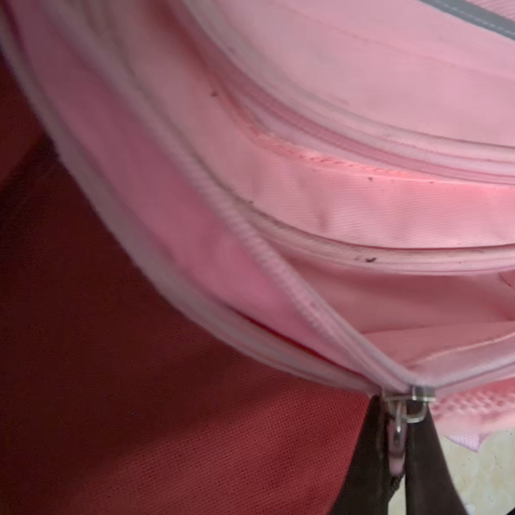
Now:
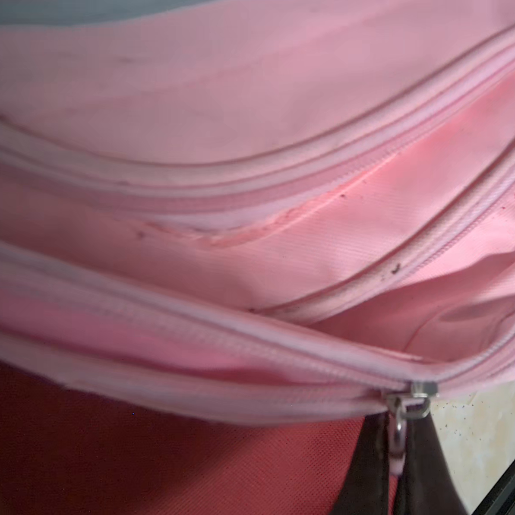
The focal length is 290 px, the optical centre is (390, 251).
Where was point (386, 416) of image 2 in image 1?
on the gripper
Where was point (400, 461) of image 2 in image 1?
on the gripper
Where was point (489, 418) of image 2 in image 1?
out of view
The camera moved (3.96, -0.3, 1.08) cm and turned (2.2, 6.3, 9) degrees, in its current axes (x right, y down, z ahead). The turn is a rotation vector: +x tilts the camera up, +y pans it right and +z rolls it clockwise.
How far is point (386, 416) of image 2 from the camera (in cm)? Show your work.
Same point in image 1: it moves with the camera, so can't triangulate
Depth by eye ≈ 8.0 cm
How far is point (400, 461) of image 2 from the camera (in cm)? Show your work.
Same point in image 1: it moves with the camera, so can't triangulate
Depth by eye ≈ 6.9 cm
